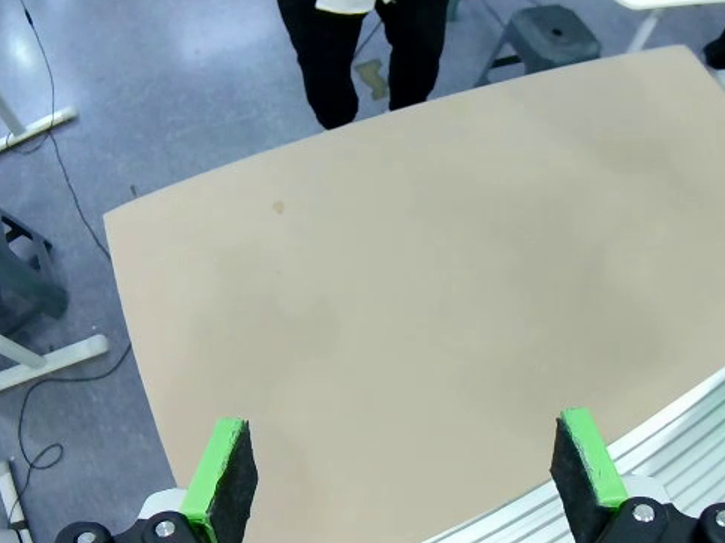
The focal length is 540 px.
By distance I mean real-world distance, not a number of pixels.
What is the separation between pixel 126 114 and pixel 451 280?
172.2 centimetres

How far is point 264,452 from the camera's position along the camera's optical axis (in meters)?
0.647

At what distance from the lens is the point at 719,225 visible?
79.6cm

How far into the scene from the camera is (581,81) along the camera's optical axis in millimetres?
907

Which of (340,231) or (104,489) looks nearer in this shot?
(340,231)

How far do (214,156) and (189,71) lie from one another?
0.467 metres

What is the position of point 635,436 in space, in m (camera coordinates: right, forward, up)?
(0.448, 0.790, -0.273)

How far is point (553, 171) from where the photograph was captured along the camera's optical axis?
82.1cm

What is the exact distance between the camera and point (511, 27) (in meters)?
1.618

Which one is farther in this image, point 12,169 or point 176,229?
point 12,169

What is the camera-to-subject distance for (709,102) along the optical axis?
91.3 cm

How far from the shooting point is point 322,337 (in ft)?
2.324

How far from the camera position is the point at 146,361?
68.8 cm

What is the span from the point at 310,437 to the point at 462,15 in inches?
82.49

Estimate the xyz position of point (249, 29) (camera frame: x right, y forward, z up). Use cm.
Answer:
(-49.3, 212.9, 102.9)

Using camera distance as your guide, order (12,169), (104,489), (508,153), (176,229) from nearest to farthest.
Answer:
1. (176,229)
2. (508,153)
3. (104,489)
4. (12,169)

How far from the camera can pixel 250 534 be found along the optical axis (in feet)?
1.989

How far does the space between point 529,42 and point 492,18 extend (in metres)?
0.754

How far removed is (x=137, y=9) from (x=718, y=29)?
297.3 cm

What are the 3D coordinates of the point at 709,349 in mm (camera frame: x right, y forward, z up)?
(529, 709, -119)

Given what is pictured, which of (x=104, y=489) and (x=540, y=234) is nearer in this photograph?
(x=540, y=234)

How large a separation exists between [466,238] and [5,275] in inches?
51.63

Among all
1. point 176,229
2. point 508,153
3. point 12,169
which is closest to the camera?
point 176,229
